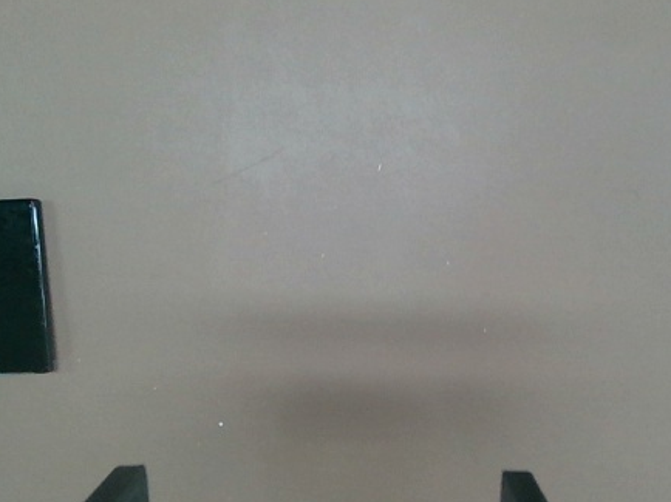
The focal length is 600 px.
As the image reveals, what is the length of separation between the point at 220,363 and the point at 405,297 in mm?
180

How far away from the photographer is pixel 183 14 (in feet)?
1.742

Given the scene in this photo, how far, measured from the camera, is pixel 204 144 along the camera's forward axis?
53.9cm

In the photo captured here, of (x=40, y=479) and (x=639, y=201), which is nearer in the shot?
(x=639, y=201)

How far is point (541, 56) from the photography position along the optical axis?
20.55 inches

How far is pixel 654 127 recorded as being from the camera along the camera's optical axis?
52.3 centimetres

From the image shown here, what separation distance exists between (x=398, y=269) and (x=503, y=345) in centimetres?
12.0

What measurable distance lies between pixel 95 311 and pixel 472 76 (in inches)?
15.72

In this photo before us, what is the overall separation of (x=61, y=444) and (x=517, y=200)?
47.7cm

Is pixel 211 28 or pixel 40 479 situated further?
pixel 40 479

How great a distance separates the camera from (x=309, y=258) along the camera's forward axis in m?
0.543

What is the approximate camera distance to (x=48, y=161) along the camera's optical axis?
0.545 m

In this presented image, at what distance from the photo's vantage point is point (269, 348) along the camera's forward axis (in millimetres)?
550

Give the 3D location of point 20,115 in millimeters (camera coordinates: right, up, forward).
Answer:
(-276, 119, 543)

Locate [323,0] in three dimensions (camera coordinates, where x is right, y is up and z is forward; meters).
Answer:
(-0.010, 0.218, 0.526)

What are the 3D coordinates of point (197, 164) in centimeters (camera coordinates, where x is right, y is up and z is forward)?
(-12.2, 7.6, 54.1)

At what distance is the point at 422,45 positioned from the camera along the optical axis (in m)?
0.525

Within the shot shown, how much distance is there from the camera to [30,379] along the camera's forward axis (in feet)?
1.840

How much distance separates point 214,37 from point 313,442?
375 mm

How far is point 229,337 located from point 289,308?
62 mm
